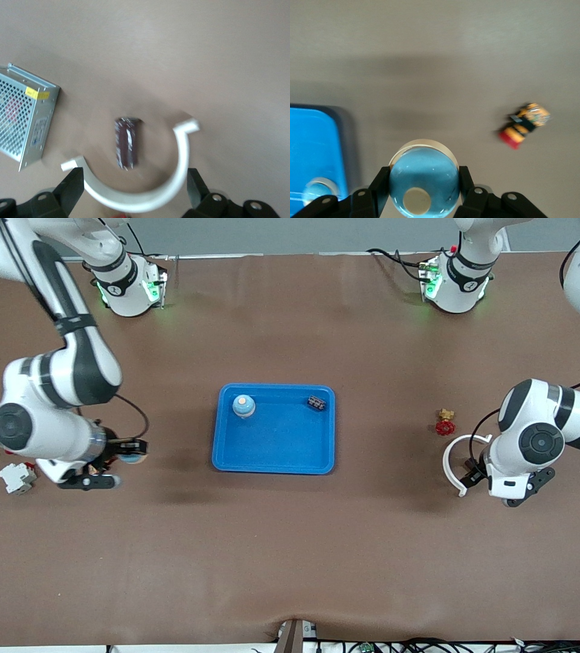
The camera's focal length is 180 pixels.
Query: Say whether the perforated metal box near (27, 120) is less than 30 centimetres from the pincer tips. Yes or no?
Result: Yes.
